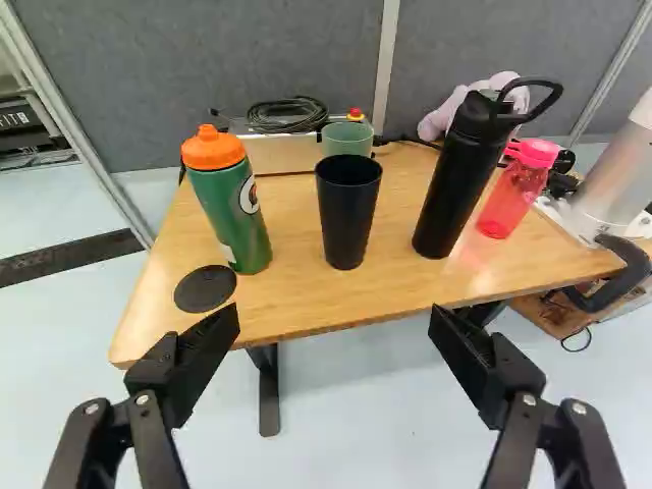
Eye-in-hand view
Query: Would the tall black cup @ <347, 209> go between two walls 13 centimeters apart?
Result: yes
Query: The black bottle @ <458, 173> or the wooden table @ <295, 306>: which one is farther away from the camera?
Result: the wooden table
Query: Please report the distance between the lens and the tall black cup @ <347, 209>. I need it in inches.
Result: 12.5 inches
